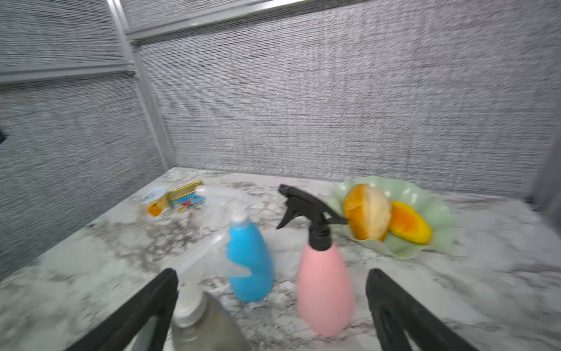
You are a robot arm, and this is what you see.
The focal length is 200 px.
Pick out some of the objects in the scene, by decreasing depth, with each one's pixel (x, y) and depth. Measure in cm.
- yellow blue tin can: [183, 198], 56.9 cm
- orange white cup: [156, 202], 53.9 cm
- yellow mango: [405, 223], 39.1 cm
- light green bowl: [442, 223], 37.6 cm
- pink spray bottle: [325, 294], 26.3 cm

